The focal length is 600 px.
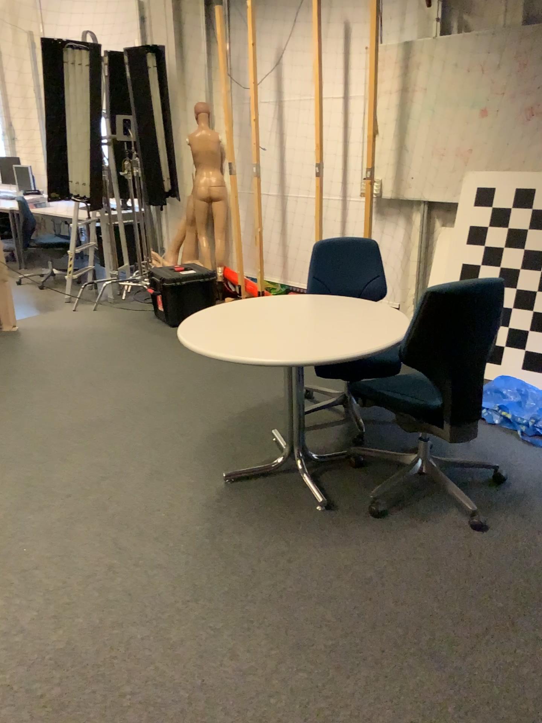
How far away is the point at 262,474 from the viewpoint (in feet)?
9.08

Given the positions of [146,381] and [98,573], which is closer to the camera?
[98,573]

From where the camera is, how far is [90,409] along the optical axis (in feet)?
11.4

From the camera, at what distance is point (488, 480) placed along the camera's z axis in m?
2.69

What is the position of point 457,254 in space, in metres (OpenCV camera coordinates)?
(1.23, -0.65, 3.92)

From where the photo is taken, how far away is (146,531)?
7.86 ft

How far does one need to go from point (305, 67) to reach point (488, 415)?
9.76 ft

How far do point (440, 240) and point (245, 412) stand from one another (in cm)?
182

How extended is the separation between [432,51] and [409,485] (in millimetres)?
2869

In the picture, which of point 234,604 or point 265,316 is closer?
point 234,604

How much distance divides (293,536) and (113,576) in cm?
69

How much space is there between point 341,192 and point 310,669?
357 centimetres

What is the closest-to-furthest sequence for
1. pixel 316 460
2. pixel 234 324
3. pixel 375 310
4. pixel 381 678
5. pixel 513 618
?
pixel 381 678 → pixel 513 618 → pixel 234 324 → pixel 375 310 → pixel 316 460

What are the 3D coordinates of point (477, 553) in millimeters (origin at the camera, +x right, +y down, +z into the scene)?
(768, 741, 2223)

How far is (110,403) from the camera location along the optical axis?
3.54 metres

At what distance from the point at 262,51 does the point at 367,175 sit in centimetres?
152

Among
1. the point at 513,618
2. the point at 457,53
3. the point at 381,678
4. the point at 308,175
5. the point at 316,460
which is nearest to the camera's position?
the point at 381,678

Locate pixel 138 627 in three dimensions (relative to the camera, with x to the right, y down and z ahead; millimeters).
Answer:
(-421, 876, 1922)

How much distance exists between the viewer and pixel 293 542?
91.1 inches

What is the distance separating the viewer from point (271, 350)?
2.21 meters

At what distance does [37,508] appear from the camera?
2553 millimetres

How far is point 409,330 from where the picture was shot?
2.33 metres

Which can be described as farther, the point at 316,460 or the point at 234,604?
the point at 316,460
